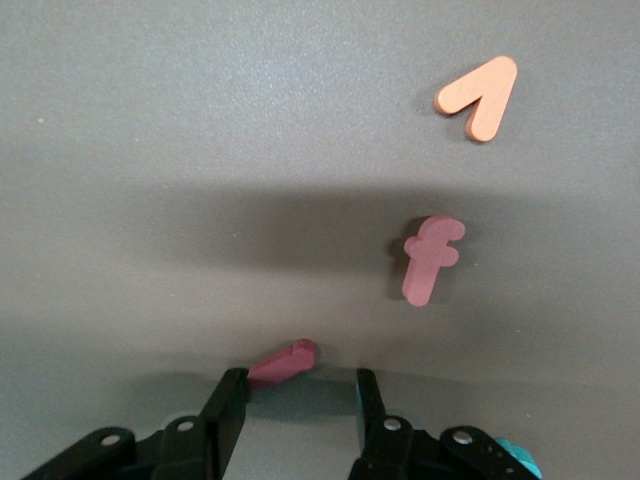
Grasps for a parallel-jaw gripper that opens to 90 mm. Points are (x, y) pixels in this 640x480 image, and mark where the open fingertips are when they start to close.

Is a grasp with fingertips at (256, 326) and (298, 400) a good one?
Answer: Yes

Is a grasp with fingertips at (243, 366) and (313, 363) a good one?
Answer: No

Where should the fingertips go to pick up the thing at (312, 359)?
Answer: [[260, 330], [304, 393]]

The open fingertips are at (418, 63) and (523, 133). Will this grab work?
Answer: Yes

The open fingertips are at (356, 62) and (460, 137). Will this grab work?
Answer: No

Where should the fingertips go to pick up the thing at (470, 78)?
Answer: [[463, 34], [494, 171]]

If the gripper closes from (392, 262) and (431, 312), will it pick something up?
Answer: No

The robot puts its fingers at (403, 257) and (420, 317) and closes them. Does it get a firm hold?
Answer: No

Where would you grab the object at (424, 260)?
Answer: [[373, 254], [483, 261]]

